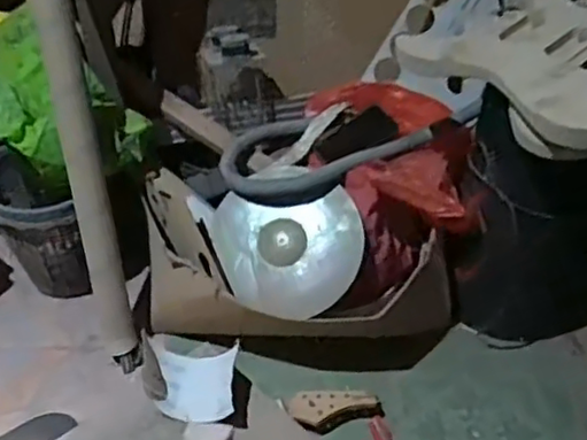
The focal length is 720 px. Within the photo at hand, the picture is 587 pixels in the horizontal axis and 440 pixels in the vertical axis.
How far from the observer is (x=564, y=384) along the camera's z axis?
1.366m

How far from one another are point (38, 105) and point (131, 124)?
0.171m

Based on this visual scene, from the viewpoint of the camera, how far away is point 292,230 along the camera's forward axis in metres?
1.351

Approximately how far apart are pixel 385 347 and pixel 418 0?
2.397 ft

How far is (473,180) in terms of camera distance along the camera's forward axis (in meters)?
1.360

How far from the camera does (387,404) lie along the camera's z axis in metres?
1.358

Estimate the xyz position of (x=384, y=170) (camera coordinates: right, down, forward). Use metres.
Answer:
(0.165, -0.083, 1.385)

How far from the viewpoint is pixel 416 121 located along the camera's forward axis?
148.5cm

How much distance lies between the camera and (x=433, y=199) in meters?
1.351

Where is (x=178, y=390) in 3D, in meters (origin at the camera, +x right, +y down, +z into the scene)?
(-0.144, 0.213, 0.876)

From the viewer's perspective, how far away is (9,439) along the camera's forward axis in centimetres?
123.4

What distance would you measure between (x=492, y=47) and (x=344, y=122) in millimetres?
369

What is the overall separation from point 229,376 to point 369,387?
0.571 meters

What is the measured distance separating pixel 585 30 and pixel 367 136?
44.1 centimetres

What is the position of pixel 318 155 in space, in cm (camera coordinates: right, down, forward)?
(4.6, -11.7, 145.9)

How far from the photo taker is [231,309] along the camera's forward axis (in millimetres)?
1287

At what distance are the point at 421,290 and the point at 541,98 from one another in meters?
0.460

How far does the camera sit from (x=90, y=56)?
1415 millimetres

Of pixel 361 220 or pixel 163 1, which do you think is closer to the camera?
pixel 361 220
